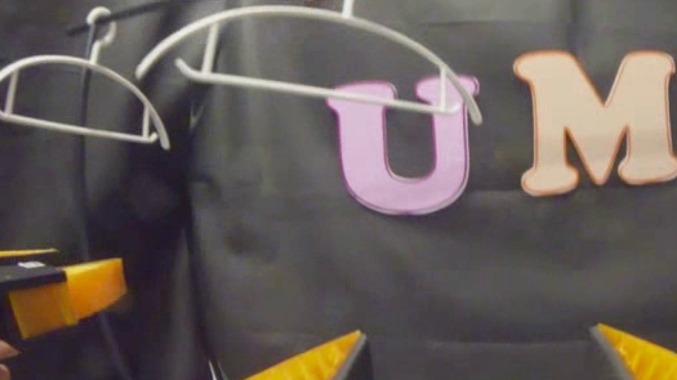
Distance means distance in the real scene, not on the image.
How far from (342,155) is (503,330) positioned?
0.520 m

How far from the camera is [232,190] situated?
0.879m

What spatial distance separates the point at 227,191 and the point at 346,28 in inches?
18.38

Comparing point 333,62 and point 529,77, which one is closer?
point 529,77

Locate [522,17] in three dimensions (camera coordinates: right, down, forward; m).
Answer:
(0.359, -0.410, 0.719)

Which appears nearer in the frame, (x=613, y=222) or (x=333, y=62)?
(x=613, y=222)

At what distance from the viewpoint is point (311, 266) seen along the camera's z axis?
0.847m

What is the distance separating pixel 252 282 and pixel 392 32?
0.648 meters

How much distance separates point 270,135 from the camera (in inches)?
34.85

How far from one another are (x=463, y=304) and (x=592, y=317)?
0.273 m

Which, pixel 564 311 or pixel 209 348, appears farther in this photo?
pixel 209 348

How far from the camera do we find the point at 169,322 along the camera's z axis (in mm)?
808

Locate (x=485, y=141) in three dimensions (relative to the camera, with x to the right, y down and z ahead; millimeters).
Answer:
(279, -107, 747)

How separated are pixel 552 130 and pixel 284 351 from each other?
76.7 centimetres

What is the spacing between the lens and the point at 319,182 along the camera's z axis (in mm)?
853

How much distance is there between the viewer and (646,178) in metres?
0.653

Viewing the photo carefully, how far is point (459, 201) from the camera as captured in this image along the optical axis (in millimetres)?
772

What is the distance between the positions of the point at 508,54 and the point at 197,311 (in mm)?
910

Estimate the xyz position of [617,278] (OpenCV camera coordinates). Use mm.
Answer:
(543, 218, 672)

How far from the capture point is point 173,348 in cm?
81.3

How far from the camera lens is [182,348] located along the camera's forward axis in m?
0.816
